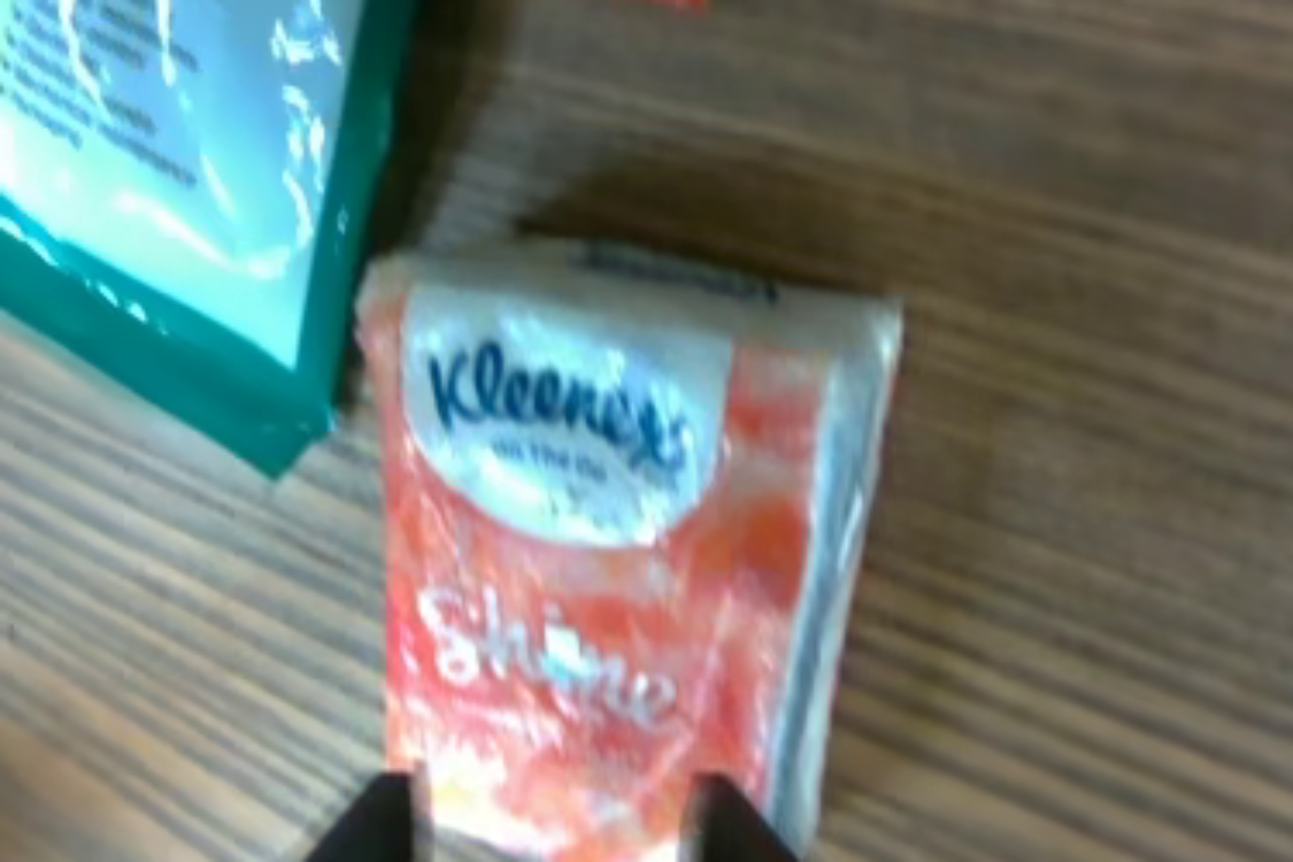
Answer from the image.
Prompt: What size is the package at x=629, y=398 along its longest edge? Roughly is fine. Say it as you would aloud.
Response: Seventy-five millimetres

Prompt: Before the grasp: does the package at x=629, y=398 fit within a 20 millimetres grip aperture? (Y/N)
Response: N

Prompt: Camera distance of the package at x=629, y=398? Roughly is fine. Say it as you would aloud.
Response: One hundred eight millimetres

